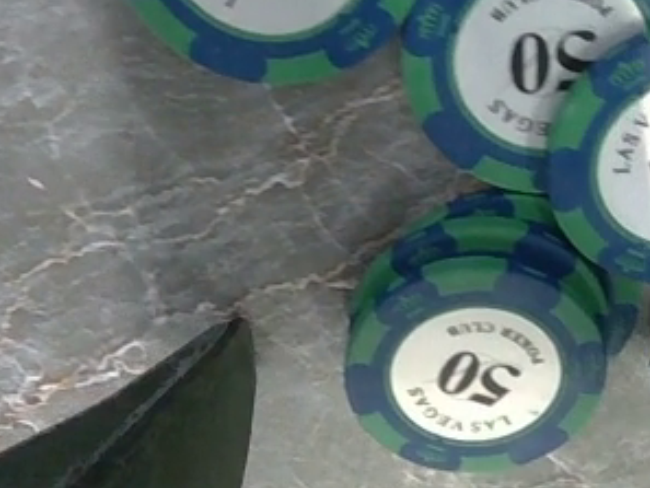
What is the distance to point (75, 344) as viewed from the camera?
15.8 cm

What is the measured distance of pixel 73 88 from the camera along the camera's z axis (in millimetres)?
134

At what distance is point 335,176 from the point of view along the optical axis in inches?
5.41

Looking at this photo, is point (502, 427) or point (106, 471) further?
point (502, 427)

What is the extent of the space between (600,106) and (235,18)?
0.049 meters

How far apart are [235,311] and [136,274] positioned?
1.6 centimetres

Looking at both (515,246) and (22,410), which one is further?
(22,410)

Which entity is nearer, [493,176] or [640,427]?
[493,176]

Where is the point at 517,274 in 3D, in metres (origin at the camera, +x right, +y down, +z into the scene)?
(0.027, 0.004, 0.132)

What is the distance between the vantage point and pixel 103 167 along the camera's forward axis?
0.460 ft

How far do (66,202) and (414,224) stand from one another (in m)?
0.050

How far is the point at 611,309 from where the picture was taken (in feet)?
0.464

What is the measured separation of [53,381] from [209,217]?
4.2cm

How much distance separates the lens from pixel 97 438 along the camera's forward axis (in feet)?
0.328

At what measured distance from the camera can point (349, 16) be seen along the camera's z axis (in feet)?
0.398

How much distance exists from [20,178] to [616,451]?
0.106 m

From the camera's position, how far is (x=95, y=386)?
16.2 centimetres

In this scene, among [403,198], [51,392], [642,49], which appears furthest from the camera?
[51,392]

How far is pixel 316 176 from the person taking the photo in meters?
0.138

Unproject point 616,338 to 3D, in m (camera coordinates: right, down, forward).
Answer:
(0.046, 0.015, 0.145)

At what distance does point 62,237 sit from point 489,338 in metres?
0.065

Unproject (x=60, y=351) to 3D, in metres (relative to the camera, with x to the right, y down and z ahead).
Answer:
(-0.041, 0.017, 0.159)

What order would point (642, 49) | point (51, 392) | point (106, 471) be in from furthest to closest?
point (51, 392)
point (642, 49)
point (106, 471)
